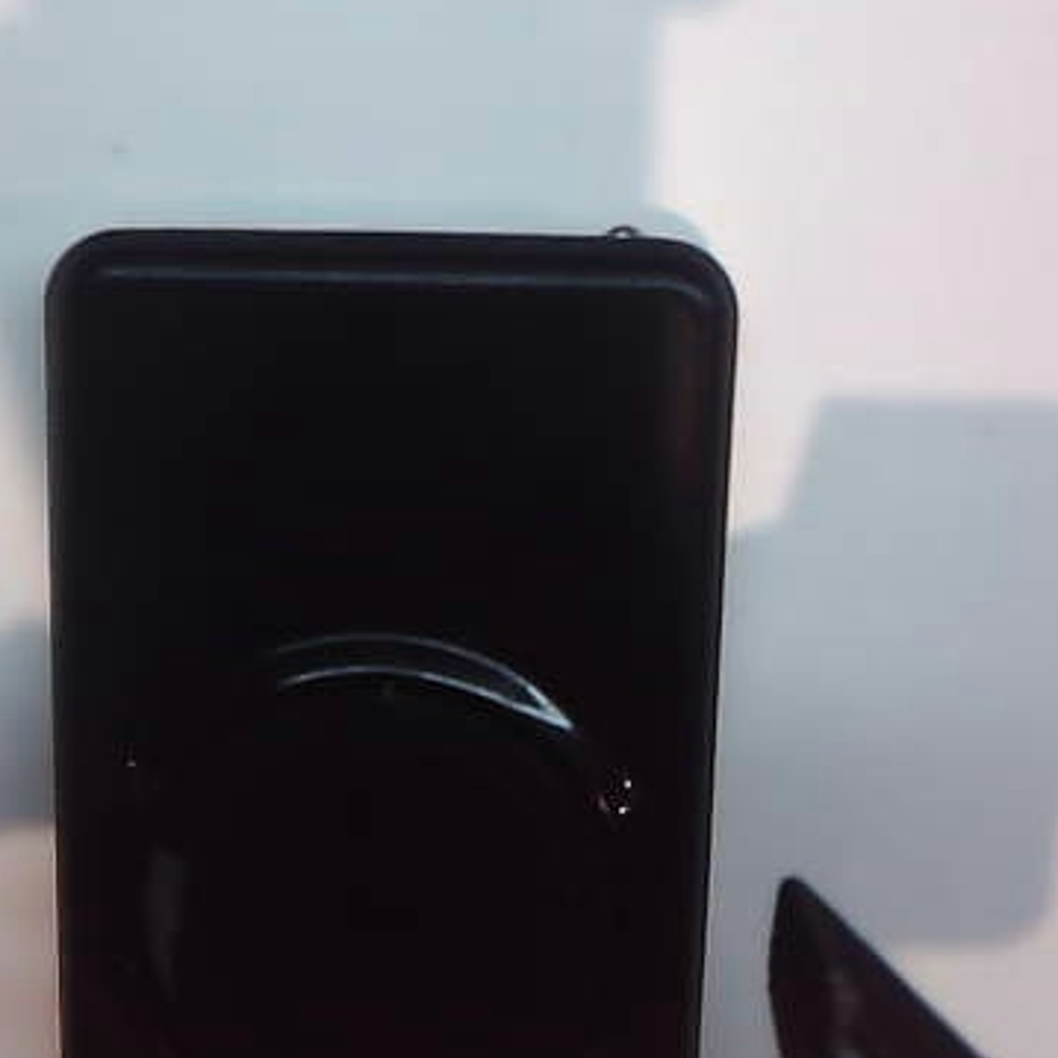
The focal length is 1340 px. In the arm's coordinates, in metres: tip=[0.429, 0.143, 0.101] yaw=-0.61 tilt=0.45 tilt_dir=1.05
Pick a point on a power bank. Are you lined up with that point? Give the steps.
Power bank: at (390, 655)
Going straight down, the gripper lands at: (299, 712)
Offset right in the image ≈ 0.010 m
Offset up in the image ≈ 0.005 m
Image right, in the arm's axes = (cos(yaw), sin(yaw)) = (cos(-0.61), sin(-0.61)) = (0.820, -0.573)
Image up, in the arm's axes = (-sin(yaw), cos(yaw)) = (0.573, 0.820)
Move = offset right × image right + offset up × image up = 0.010 × (0.820, -0.573) + 0.005 × (0.573, 0.820) = (0.011, -0.002) m
Target = tip + move = (0.429, 0.143) + (0.011, -0.002) = (0.440, 0.141) m
Distance to move = √(0.011² + (-0.002)²) = 0.011 m
Lined up (within 0.02 m)? 0.011 < 0.02, so yes
